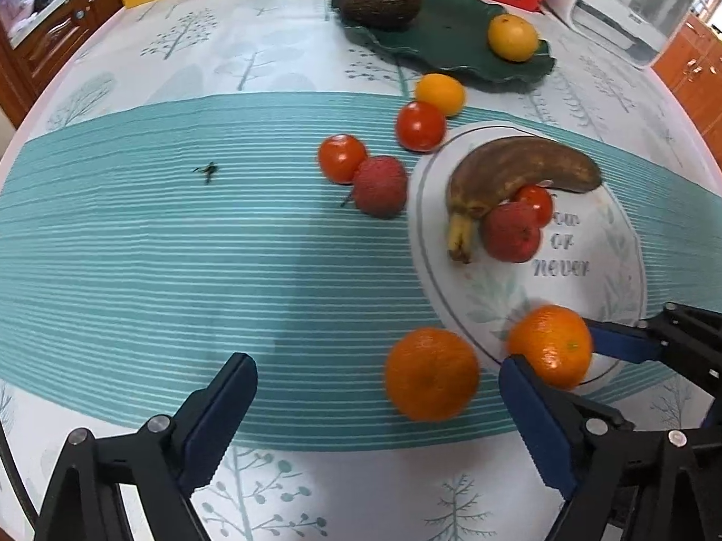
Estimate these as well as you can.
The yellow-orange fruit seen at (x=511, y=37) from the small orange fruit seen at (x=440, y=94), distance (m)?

0.138 meters

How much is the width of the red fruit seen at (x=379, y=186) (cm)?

2.7 centimeters

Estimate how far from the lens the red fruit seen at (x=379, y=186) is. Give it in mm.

155 millimeters

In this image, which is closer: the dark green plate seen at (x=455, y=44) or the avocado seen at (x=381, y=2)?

The avocado

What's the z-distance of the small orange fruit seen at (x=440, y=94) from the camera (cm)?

19.6 centimeters

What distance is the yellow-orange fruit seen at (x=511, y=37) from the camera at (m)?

0.231 meters

